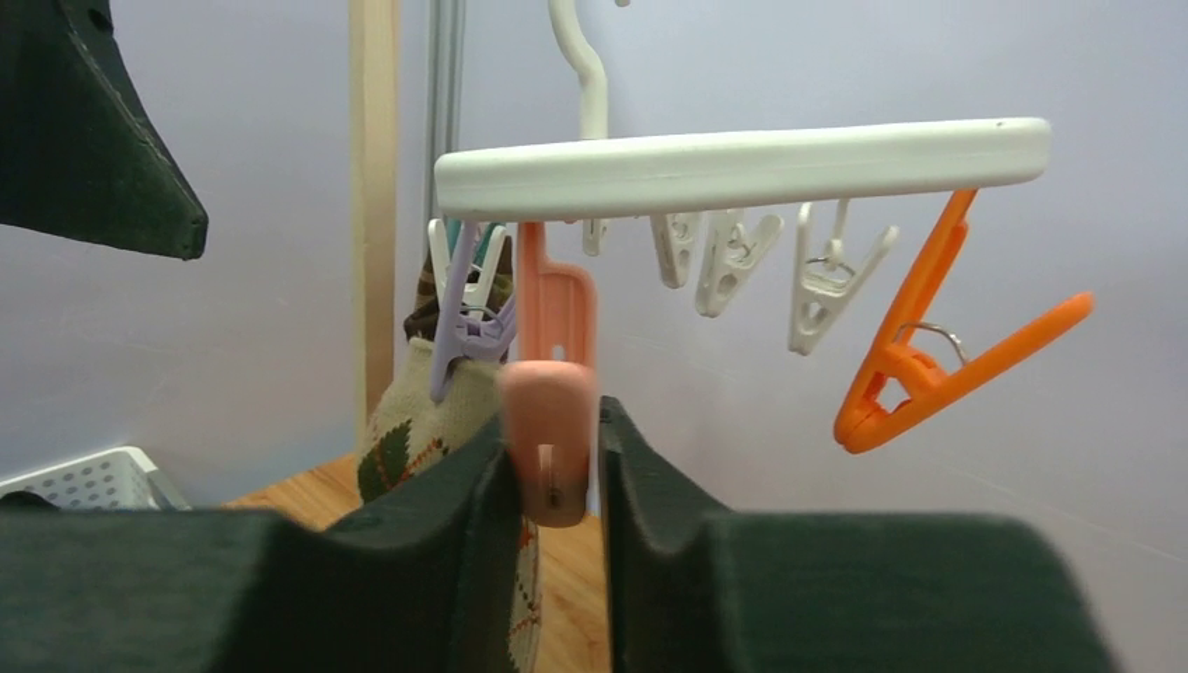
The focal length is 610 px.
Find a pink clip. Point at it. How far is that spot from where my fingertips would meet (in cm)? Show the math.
Where the fingertips would meet: pixel (564, 412), depth ≈ 14.9 cm
Pink clip: pixel (548, 407), depth ≈ 10.6 cm
Forward = object depth − fingertip depth = 10.6 − 14.9 = -4.3 cm
Right of the fingertips ≈ -0.1 cm
Down from the fingertips ≈ -0.7 cm
Distance = √(forward² + right² + down²) = √((-4.3)² + (-0.1)² + (-0.7)²) = 4.4 cm
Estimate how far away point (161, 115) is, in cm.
56.4
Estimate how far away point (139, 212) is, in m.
0.156
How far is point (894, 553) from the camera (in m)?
0.033
